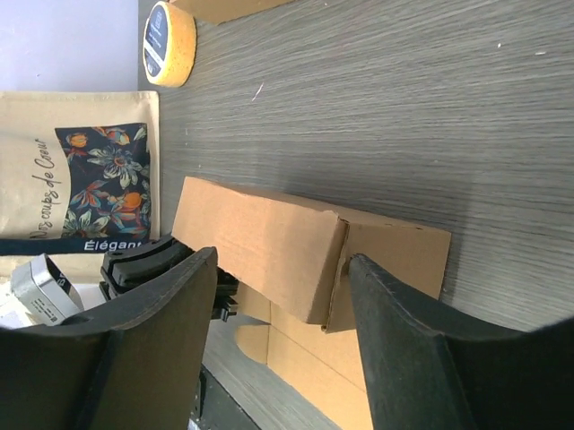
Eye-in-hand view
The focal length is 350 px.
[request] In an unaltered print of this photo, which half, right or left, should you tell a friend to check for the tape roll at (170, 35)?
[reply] Left.
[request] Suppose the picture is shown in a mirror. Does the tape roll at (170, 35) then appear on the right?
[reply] Yes.
